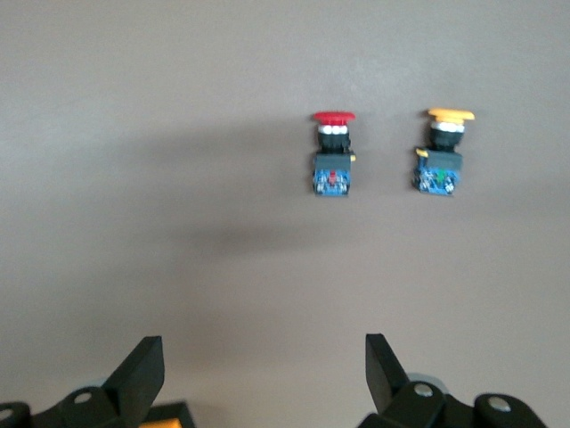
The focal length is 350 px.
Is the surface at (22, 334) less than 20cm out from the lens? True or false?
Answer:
False
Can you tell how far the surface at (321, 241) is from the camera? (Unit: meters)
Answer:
0.370m
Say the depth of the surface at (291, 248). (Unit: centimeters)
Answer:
37.4cm
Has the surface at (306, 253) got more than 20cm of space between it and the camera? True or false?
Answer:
True
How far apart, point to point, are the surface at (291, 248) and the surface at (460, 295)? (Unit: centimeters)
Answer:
19.6cm
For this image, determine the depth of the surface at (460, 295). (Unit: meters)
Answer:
0.381m
